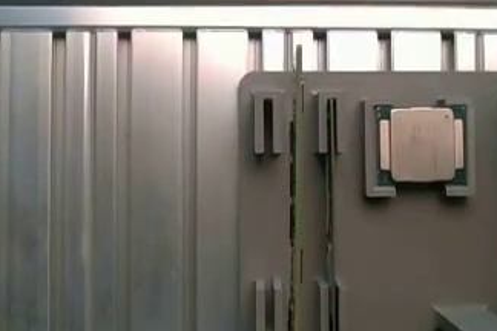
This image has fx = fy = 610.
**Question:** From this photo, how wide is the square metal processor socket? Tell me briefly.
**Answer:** Somewhere near 3.8 centimetres.

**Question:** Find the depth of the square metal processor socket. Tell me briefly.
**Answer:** Approximately 34.9 centimetres.

